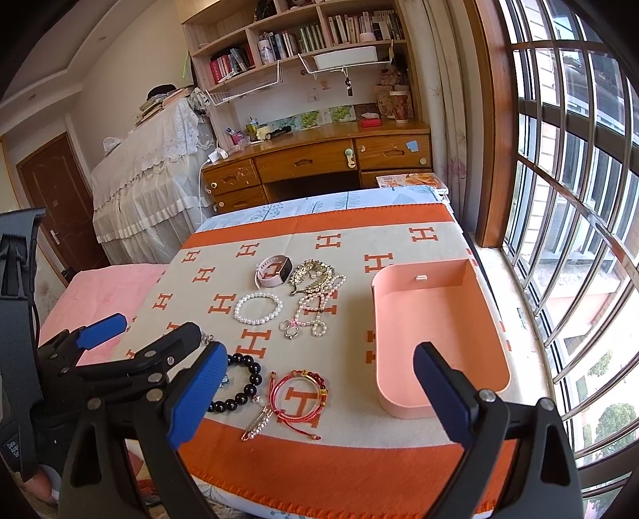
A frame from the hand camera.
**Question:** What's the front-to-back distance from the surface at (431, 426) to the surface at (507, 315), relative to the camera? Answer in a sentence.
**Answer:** From the viewpoint, the surface at (507, 315) is farther than the surface at (431, 426) by approximately 41.2 cm.

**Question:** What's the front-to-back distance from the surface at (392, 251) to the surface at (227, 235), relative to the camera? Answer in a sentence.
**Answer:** From the viewpoint, the surface at (227, 235) is farther than the surface at (392, 251) by approximately 18.5 cm.

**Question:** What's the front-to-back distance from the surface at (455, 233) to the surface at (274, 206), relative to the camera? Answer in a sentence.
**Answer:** From the viewpoint, the surface at (274, 206) is farther than the surface at (455, 233) by approximately 25.7 cm.

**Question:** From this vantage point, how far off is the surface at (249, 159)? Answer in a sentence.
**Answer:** By my estimate, the surface at (249, 159) is 108.5 cm from the camera.

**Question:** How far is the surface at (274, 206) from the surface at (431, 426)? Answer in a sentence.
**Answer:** The surface at (431, 426) lies at a distance from the surface at (274, 206) of about 61.6 cm.

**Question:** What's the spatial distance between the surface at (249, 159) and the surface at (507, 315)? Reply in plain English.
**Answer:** Straight-line distance, the surface at (249, 159) to the surface at (507, 315): 127.0 cm.

